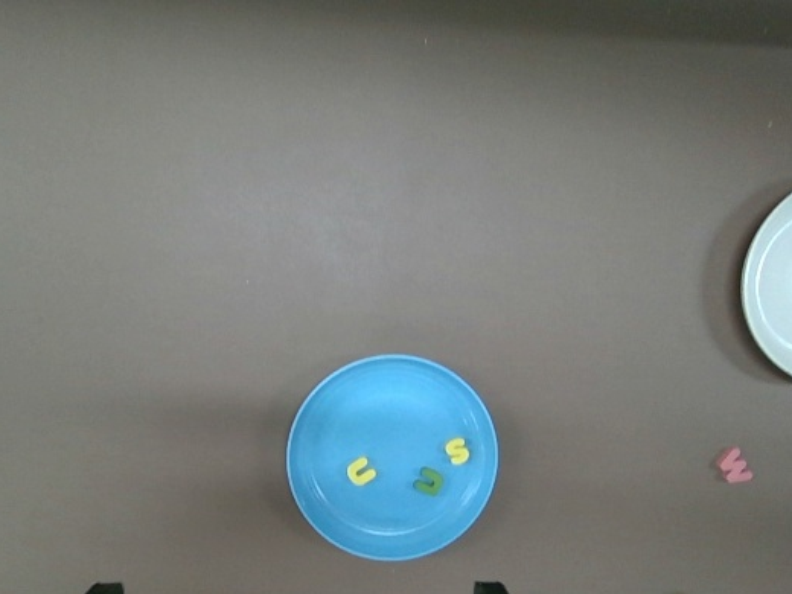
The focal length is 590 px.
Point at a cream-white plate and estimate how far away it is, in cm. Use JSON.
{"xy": [782, 270], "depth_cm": 54.5}
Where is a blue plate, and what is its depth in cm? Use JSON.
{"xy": [392, 411], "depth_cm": 56.6}
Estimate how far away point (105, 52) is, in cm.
52.9
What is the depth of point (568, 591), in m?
0.593
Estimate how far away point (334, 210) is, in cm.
54.7
